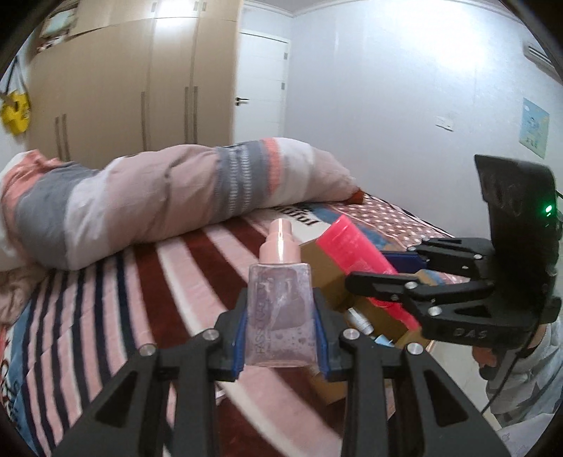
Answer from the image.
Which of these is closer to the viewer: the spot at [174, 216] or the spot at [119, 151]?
the spot at [174, 216]
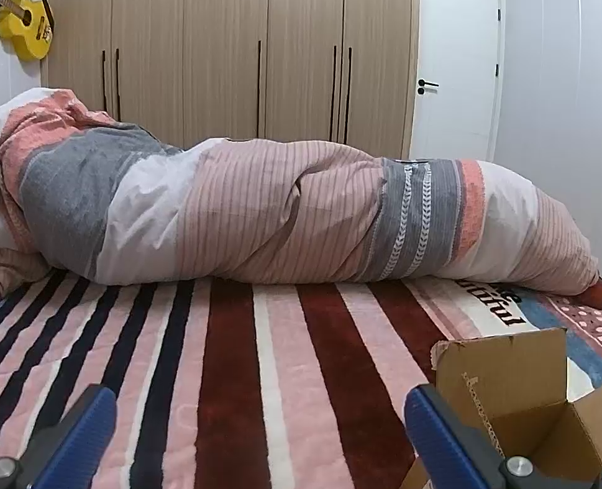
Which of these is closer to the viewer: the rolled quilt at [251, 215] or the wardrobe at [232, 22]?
the rolled quilt
